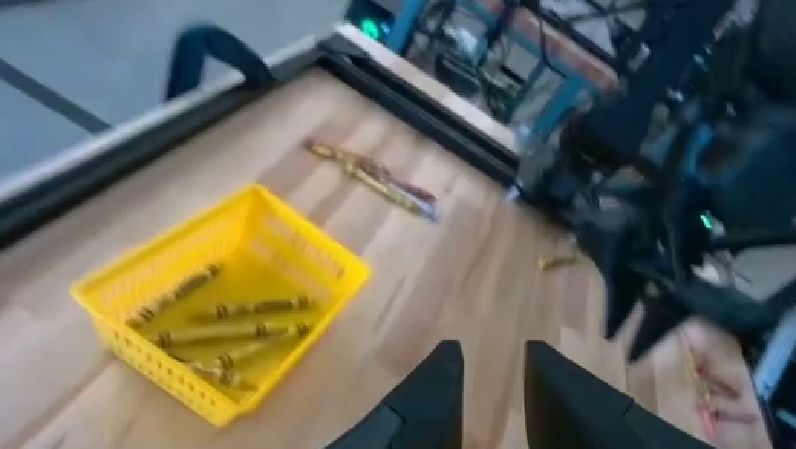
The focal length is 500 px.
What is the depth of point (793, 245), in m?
0.65
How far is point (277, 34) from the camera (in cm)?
250.5
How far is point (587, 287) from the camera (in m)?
0.63
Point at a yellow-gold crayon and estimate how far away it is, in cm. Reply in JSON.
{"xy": [192, 284], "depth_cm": 34.4}
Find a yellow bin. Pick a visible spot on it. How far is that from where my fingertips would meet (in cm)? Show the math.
Where the fingertips would meet: at (497, 366), depth ≈ 11.0 cm
Yellow bin: at (280, 259), depth ≈ 39.0 cm
Forward = object depth - fingertip depth = 39.0 - 11.0 = 28.0 cm
Right of the fingertips ≈ -14.5 cm
Down from the fingertips ≈ -3.5 cm
Distance = √(forward² + right² + down²) = √(28.0² + (-14.5)² + (-3.5)²) = 31.7 cm
